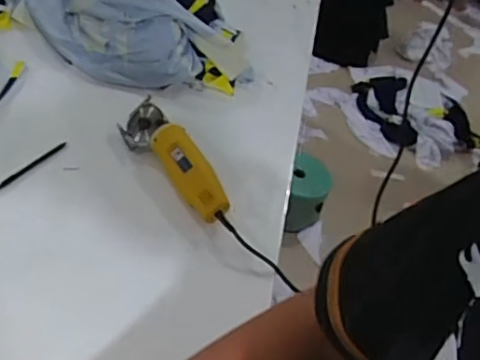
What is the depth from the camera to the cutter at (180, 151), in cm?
89.1
